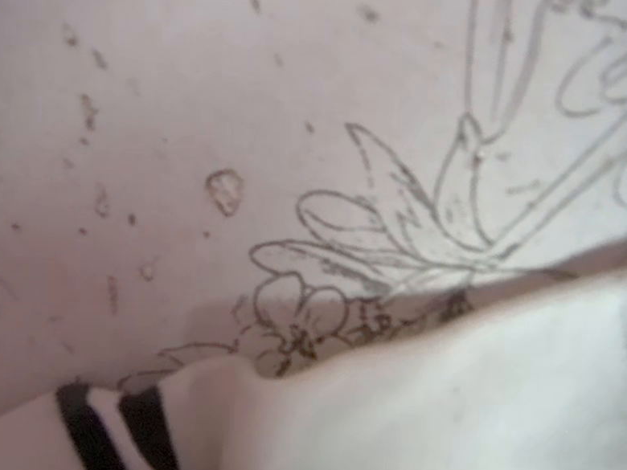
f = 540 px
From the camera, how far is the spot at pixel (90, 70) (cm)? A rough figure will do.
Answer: It's about 7 centimetres away.
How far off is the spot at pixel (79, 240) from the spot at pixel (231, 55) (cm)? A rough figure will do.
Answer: Close to 3 centimetres.
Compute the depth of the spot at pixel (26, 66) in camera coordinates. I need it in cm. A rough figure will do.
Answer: About 7 centimetres.
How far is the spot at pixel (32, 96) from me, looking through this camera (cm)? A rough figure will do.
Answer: The camera is 7 centimetres from the spot at pixel (32, 96).
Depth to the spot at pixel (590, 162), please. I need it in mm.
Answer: About 85 millimetres.
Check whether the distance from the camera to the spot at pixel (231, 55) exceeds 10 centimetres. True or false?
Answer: false
